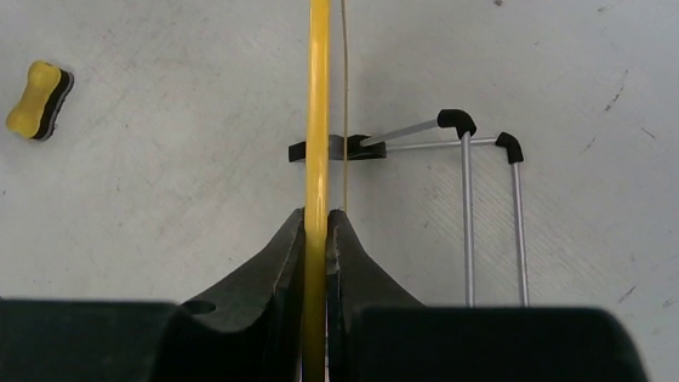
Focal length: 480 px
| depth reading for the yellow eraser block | 438 mm |
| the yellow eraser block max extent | 72 mm |
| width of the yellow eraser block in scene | 34 mm |
